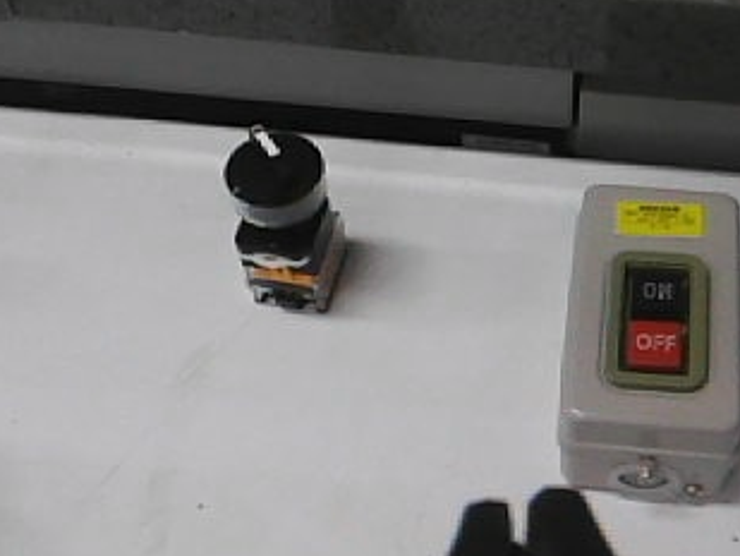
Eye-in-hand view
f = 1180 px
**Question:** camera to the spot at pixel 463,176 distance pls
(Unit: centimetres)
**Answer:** About 49.5 cm from the camera.

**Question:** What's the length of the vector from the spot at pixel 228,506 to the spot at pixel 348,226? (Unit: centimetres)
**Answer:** The distance is about 12.8 cm.

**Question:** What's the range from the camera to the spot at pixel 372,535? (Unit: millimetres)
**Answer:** The spot at pixel 372,535 sits about 402 mm away.

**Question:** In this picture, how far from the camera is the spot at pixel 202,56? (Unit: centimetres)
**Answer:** Roughly 49.9 cm.

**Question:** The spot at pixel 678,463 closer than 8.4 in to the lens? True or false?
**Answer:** False.

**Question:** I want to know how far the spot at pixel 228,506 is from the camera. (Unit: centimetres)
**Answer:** It's about 41.3 cm away.

